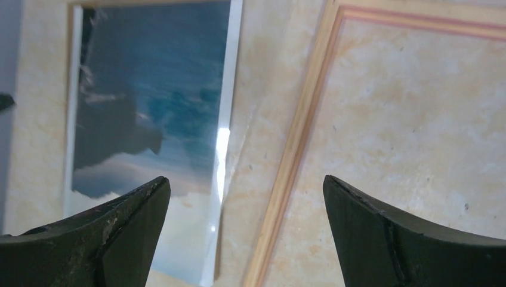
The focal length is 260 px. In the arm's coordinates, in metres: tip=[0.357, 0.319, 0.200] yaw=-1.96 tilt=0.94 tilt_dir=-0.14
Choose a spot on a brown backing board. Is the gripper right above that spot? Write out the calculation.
Brown backing board: pixel (475, 21)
Where the gripper would land: (296, 166)
Error right in the image ~ 0.182 m
Error up in the image ~ 0.148 m
Image right, in the arm's axes = (cos(yaw), sin(yaw)) = (cos(-1.96), sin(-1.96)) = (-0.379, -0.925)
Image up, in the arm's axes = (-sin(yaw), cos(yaw)) = (0.925, -0.379)
Move = error right * image right + error up * image up = 0.182 * (-0.379, -0.925) + 0.148 * (0.925, -0.379) = (0.068, -0.224) m
Goal = tip + move = (0.357, 0.319) + (0.068, -0.224) = (0.425, 0.095) m
Length of the move = sqrt(0.068**2 + (-0.224)**2) = 0.234 m
Lined up (within 0.02 m)? 0.234 >= 0.02, so no
